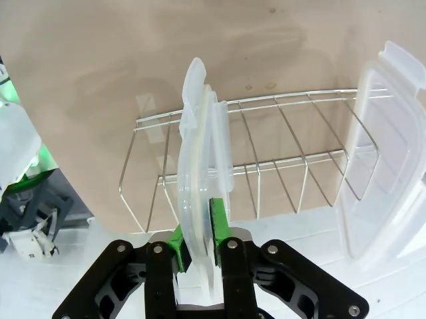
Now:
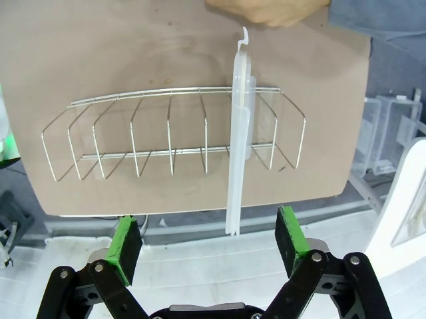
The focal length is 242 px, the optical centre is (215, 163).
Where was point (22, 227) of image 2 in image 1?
[63, 211]
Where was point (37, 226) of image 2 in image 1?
[77, 207]
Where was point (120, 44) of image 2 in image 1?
[200, 38]
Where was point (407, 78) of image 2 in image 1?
out of view
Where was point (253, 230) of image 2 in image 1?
hidden
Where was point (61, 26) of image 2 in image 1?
[100, 19]
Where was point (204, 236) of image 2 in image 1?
hidden
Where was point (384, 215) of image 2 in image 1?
out of view
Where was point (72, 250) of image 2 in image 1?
hidden
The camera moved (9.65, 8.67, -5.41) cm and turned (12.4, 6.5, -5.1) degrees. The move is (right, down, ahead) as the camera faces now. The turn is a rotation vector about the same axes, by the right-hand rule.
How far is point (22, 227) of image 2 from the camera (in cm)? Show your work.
In image 1: (63, 211)
Lens distortion: too large to triangulate
Estimated depth ≈ 148.0 cm
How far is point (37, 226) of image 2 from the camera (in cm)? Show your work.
In image 1: (77, 207)
Lens distortion: too large to triangulate
Estimated depth ≈ 164.7 cm
